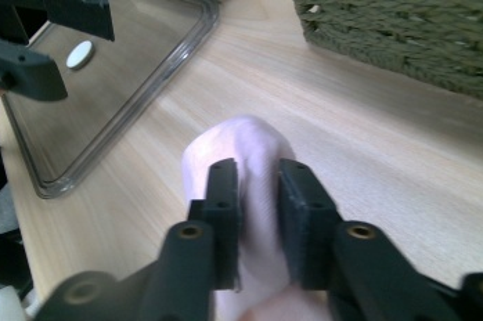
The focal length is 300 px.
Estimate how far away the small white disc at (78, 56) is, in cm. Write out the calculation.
Real size ~ 3.7 cm
Opposite edges: (68, 68), (93, 42)
Size in the image = sqrt((93 - 68)**2 + (68 - 42)**2) = 36 px
Depth = focal length * real size / size in the image = 300 * 3.7 / 36 = 30.8 cm
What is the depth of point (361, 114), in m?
0.143
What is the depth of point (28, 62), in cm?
11.7
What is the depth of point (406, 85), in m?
0.138
